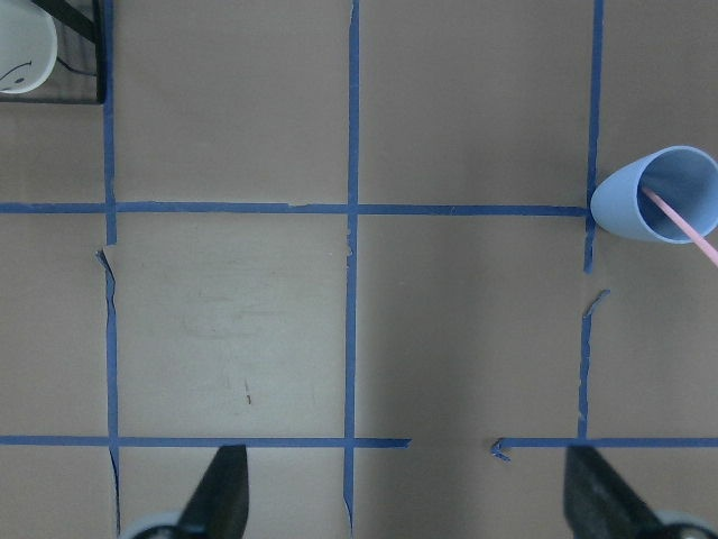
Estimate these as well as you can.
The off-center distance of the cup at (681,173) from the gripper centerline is twenty-six centimetres to the right.
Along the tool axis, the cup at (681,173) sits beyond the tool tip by thirty centimetres.
